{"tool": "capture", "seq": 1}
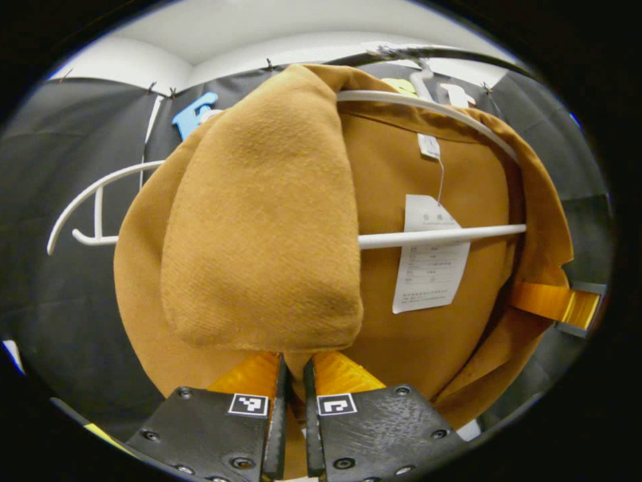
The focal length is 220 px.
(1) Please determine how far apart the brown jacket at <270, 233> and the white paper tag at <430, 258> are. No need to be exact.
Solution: 5 inches.
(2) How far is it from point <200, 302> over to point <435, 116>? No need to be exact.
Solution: 8 inches.
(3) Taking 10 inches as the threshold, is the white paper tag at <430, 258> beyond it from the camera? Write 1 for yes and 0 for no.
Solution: 0
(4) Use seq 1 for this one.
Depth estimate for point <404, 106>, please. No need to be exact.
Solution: 5 inches.
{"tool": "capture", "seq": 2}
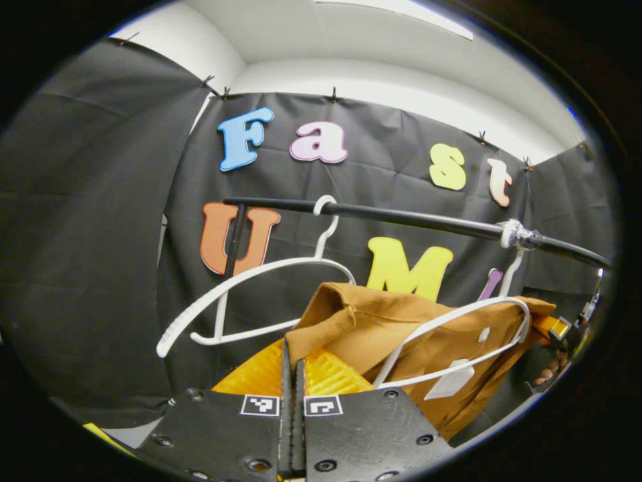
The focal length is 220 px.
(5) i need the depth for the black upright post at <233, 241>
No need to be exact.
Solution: 13 inches.
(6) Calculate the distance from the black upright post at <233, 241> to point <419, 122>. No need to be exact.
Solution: 35 inches.
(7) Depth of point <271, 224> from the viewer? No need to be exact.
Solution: 28 inches.
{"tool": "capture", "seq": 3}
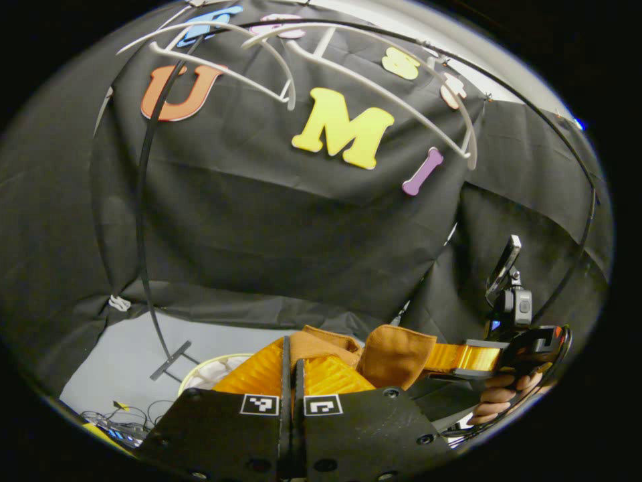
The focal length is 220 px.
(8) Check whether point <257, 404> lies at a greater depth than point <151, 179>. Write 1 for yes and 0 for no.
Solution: 0
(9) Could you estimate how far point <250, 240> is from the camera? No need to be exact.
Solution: 30 inches.
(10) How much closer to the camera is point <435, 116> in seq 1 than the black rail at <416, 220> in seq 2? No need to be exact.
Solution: 3 inches.
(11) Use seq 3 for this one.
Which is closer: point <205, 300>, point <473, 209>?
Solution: Point <473, 209>.
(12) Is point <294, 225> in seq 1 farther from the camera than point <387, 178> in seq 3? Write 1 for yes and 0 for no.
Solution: 0
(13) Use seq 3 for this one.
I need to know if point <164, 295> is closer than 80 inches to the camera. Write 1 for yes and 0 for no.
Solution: 1
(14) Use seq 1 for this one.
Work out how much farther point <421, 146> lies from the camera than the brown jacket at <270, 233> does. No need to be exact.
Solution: 2 inches.
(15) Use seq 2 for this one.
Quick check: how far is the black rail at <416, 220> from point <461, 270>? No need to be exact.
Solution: 26 inches.
